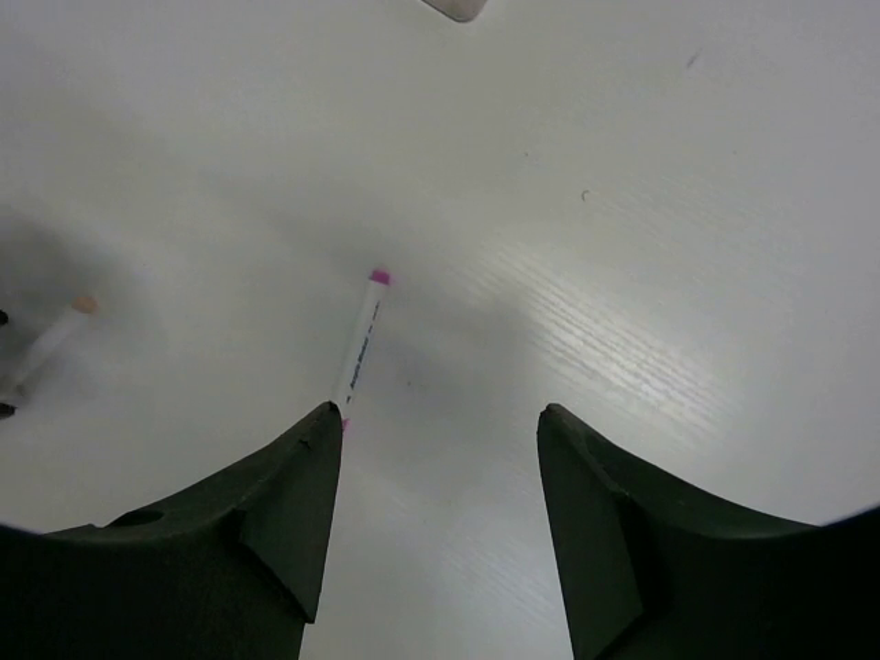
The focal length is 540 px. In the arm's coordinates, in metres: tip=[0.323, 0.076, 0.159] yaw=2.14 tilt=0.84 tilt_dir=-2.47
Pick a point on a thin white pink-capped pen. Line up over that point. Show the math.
Thin white pink-capped pen: pixel (380, 281)
Where the gripper would land: (474, 365)
Gap right in the image ≈ -0.056 m
Gap up in the image ≈ 0.050 m
Image right, in the arm's axes = (cos(yaw), sin(yaw)) = (cos(2.14), sin(2.14)) = (-0.539, 0.842)
Image up, in the arm's axes = (-sin(yaw), cos(yaw)) = (-0.842, -0.539)
Move = gap right × image right + gap up × image up = -0.056 × (-0.539, 0.842) + 0.050 × (-0.842, -0.539) = (-0.012, -0.074) m
New position = tip + move = (0.323, 0.076) + (-0.012, -0.074) = (0.311, 0.002) m
Length of the move = √((-0.012)² + (-0.074)²) = 0.075 m
Lined up before moving (within 0.02 m)? 0.075 ≥ 0.02, so no
